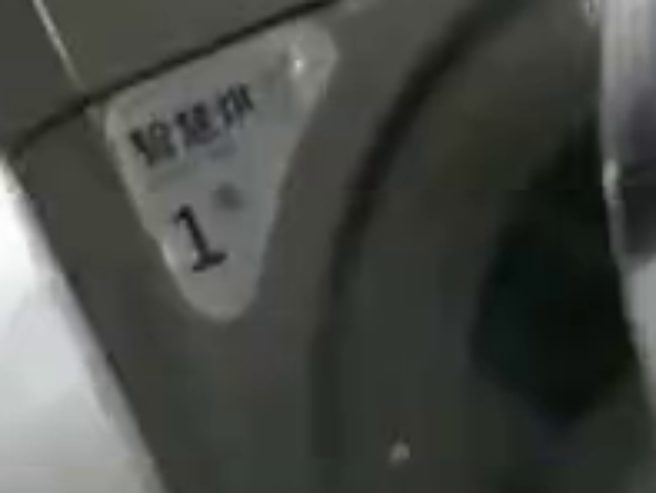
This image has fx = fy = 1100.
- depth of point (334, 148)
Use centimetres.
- 56.3 centimetres
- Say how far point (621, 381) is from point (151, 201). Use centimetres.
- 27.1 centimetres
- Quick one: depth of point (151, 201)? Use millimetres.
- 545 millimetres
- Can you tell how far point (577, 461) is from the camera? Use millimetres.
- 584 millimetres
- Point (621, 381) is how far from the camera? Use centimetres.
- 59.9 centimetres
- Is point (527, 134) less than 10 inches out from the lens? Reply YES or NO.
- NO
